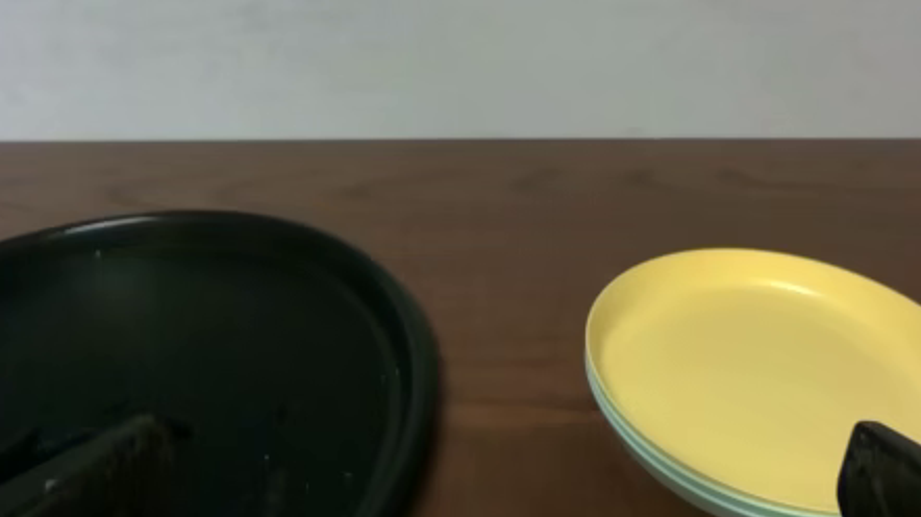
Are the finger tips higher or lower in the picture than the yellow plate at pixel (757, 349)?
lower
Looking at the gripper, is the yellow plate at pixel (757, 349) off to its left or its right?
right
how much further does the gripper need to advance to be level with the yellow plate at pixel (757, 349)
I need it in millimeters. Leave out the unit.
225
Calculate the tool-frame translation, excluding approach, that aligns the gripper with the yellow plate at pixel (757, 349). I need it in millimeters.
134 to the right, then 131 down
